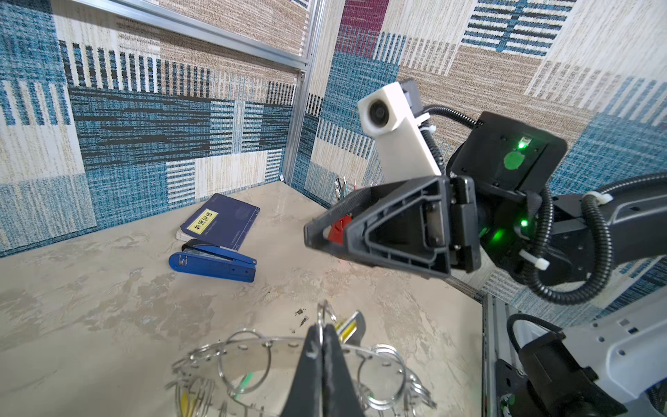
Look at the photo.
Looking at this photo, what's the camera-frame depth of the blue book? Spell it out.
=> five hundred seventy-seven millimetres
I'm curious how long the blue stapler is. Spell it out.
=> one hundred forty-five millimetres
